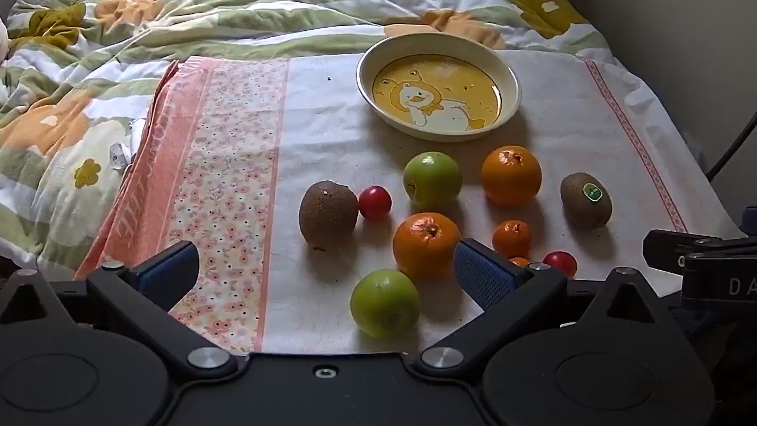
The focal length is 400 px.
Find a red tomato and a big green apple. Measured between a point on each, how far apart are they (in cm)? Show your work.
Red tomato: pixel (374, 201), depth ≈ 35.8 cm
Big green apple: pixel (383, 301), depth ≈ 27.6 cm
Offset in the image plane ≈ 6.5 cm
Depth offset = 35.8 − 27.6 = 8.2 cm
Straight-line distance = √(offset in the image plane² + depth offset²) = √(6.5² + 8.2²) = 10.5 cm
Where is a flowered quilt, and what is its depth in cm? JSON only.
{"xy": [26, 167], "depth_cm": 67.8}
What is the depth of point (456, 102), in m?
0.465
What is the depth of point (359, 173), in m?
0.412
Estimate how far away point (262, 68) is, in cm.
54.7
